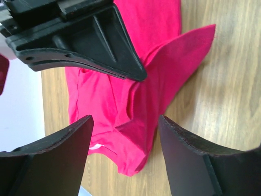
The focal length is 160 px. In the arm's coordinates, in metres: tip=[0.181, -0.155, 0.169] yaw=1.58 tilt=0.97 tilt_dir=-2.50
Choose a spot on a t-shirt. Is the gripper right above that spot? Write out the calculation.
T-shirt: pixel (110, 98)
Where the gripper would land: (189, 98)
Error right in the image ≈ -0.183 m
Error up in the image ≈ -0.016 m
Image right, in the arm's axes = (cos(yaw), sin(yaw)) = (cos(1.58), sin(1.58)) = (-0.009, 1.000)
Image up, in the arm's axes = (-sin(yaw), cos(yaw)) = (-1.000, -0.009)
Move = error right × image right + error up × image up = -0.183 × (-0.009, 1.000) + (-0.016) × (-1.000, -0.009) = (0.018, -0.183) m
Goal = tip + move = (0.181, -0.155) + (0.018, -0.183) = (0.199, -0.338) m
Length of the move = √(0.018² + (-0.183)²) = 0.184 m
Lined up (within 0.02 m)? 0.184 ≥ 0.02, so no
